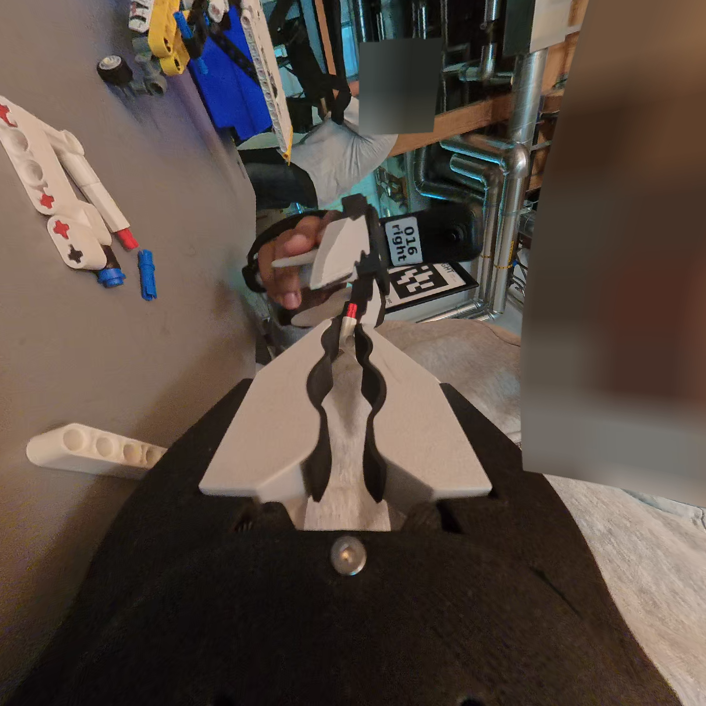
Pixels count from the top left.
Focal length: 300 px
From the camera, how far is the surface at (x=3, y=2)? Reply in plain English. Answer: 0.102 m or so.
In this picture, how far from the camera is the white beam at (x=95, y=450)? Reply in plain English. Answer: 0.071 m from the camera.
whether the surface at (x=404, y=378) is farther from the viewer than the blue pin at (x=147, y=273) Answer: no
Work out how far the surface at (x=176, y=675) is from the camera's viewpoint. Reply in plain English. Answer: Depth: 0.038 m.
